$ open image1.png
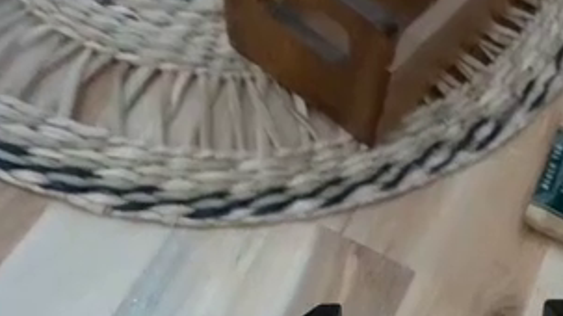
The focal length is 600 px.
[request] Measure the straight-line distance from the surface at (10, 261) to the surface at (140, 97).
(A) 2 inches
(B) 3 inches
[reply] (B) 3 inches
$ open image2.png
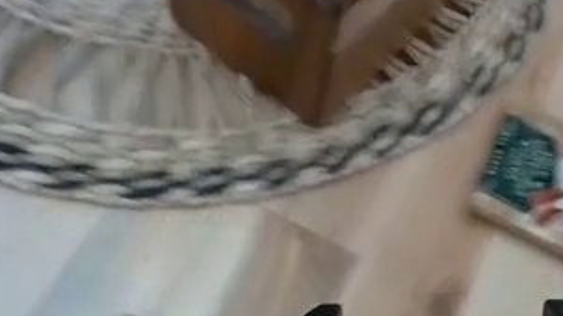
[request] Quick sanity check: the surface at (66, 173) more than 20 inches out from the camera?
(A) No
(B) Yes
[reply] (A) No
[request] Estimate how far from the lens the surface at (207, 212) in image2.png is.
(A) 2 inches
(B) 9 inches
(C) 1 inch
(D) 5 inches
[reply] (B) 9 inches
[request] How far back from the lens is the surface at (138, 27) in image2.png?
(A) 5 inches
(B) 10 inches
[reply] (B) 10 inches
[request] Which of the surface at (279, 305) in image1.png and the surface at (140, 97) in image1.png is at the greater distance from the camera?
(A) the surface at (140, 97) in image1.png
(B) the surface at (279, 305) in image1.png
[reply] (A) the surface at (140, 97) in image1.png
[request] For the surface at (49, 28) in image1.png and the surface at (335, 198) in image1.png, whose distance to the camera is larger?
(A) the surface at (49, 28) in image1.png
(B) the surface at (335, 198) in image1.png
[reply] (A) the surface at (49, 28) in image1.png
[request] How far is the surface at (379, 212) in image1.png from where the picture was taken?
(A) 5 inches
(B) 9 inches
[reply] (B) 9 inches
